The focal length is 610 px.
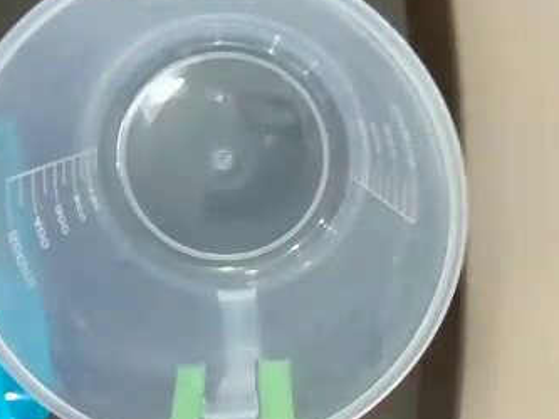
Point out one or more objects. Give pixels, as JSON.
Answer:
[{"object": "clear measuring beaker", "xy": [205, 205]}]

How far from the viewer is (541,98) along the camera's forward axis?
305mm

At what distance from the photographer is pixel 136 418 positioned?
0.12 metres

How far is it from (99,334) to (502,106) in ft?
0.82

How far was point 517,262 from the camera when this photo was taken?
1.051 feet

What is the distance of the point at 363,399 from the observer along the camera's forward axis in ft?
0.37

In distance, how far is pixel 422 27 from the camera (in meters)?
0.28

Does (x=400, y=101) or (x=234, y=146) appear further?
(x=234, y=146)

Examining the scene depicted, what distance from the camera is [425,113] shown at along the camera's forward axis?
10.5cm

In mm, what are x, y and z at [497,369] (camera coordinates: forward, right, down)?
(332, 129, 90)

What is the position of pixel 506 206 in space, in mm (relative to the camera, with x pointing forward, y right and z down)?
(315, 123, -2)

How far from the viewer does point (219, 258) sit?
0.20 meters

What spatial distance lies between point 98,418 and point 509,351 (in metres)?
0.28

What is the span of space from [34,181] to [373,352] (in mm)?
82

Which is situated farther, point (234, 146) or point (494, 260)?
point (494, 260)

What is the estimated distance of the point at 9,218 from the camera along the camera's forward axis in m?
0.12

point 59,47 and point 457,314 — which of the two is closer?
point 59,47

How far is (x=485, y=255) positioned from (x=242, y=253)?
0.555ft
